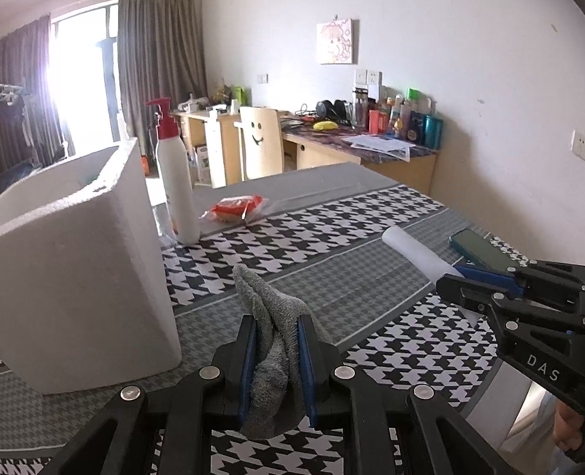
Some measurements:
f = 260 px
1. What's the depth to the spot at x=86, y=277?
~11.1 centimetres.
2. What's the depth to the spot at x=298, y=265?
~31.1 centimetres.
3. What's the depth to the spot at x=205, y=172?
~239.4 centimetres.
